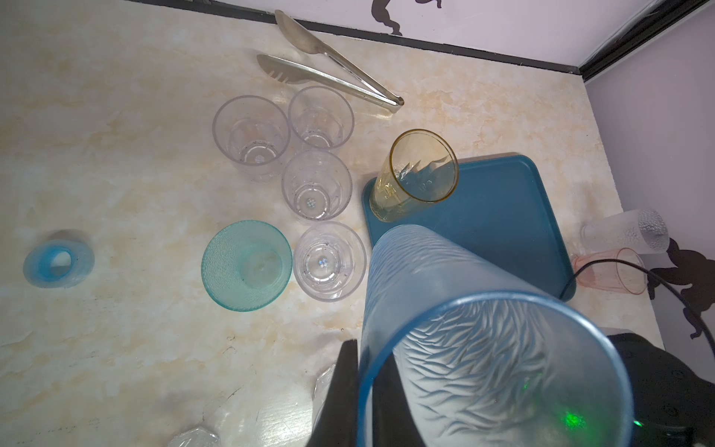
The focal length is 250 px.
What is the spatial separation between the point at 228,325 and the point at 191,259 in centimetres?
9.0

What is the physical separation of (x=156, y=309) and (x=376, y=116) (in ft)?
1.334

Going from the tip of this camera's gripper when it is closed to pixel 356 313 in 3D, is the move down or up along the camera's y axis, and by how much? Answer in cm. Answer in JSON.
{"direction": "down", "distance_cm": 8.5}

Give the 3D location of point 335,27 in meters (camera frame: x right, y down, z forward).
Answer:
(-0.050, -0.328, 0.473)

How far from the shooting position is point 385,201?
33.6 cm

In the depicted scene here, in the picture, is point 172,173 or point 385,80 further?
point 385,80

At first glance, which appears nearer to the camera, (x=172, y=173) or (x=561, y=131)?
(x=172, y=173)

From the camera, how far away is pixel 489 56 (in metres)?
0.582

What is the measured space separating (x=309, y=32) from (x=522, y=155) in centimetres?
45.0

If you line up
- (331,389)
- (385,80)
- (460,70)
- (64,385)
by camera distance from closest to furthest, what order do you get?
1. (331,389)
2. (64,385)
3. (385,80)
4. (460,70)

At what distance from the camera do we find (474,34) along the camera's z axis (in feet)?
1.799

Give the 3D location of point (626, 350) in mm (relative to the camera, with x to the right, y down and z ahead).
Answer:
(225, 110, 213)

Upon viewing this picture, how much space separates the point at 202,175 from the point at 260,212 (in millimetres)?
91

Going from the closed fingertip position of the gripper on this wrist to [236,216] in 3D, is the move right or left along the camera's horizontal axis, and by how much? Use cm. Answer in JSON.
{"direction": "left", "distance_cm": 17.2}

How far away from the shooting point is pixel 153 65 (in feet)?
1.171

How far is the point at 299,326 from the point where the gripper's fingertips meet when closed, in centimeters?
27.2

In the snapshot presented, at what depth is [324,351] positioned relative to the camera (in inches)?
13.32

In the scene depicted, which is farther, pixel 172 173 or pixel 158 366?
pixel 172 173

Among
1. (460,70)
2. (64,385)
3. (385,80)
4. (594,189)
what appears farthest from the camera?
(594,189)

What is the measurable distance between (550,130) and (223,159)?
661 millimetres

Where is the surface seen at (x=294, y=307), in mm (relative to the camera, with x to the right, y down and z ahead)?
(-92, 120, 340)

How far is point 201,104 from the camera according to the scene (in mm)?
364

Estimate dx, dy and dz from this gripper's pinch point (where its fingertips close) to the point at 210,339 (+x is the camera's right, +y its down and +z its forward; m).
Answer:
(-0.185, 0.094, 0.212)

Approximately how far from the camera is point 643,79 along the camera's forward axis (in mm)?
583

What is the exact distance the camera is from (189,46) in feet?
1.238

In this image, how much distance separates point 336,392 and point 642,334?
736 millimetres

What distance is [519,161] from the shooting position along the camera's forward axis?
507 mm
